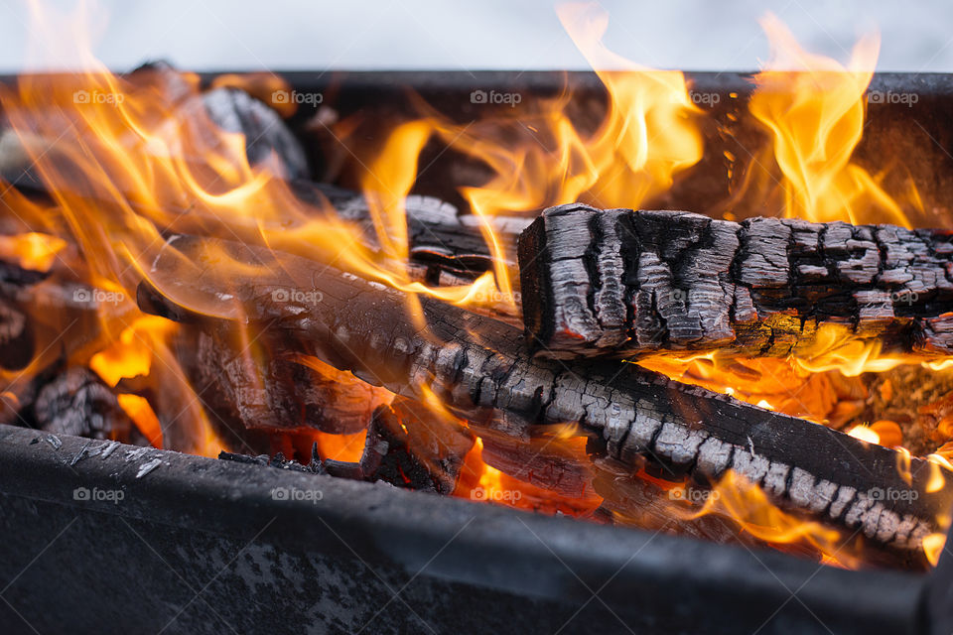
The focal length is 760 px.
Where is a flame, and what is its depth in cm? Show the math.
Position in the image: (820, 129)
Edges: (774, 16), (848, 220)
Size in pixels = √((848 - 774)² + (220 - 16)²) = 217 px
Real size ≈ 13.0 cm
Depth = focal length × real size / size in pixels = 760 × 13.0 / 217 = 45.5 cm
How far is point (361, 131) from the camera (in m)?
0.56
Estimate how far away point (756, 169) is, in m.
0.47
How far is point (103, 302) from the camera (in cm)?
45.5
